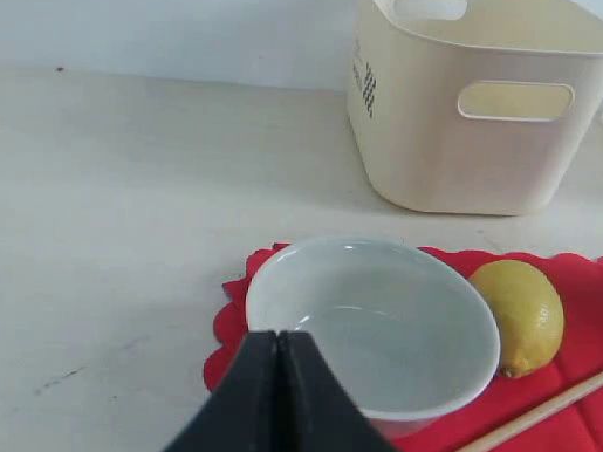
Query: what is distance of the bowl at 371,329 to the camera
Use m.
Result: Looks like 0.343 m.
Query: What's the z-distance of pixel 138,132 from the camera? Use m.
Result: Its depth is about 0.531 m.
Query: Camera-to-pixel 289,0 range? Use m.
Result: Roughly 0.591 m from the viewpoint.
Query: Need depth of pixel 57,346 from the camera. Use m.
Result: I'd say 0.321 m.
